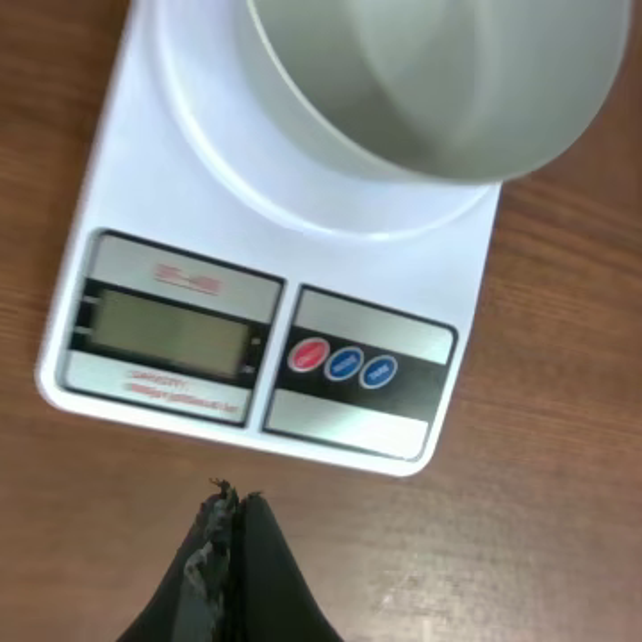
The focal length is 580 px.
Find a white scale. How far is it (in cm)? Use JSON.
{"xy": [264, 304], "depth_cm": 20.7}
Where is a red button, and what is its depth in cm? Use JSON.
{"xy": [311, 350], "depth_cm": 21.3}
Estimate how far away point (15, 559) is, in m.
0.20
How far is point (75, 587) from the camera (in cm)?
20.9
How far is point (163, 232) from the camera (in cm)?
19.6
